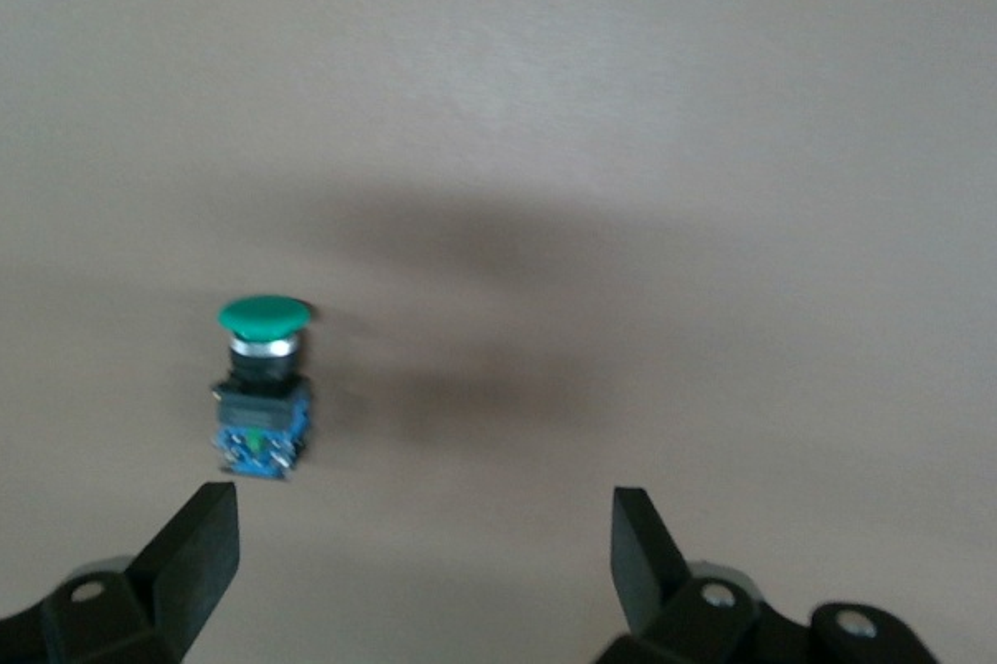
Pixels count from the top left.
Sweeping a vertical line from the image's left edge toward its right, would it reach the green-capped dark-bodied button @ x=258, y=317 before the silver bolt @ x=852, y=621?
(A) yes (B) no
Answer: (A) yes
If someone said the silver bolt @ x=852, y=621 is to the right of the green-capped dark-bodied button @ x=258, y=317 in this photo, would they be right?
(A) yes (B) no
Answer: (A) yes
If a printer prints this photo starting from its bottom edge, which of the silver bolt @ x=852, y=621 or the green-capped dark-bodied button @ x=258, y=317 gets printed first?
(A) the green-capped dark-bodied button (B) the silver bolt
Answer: (B) the silver bolt
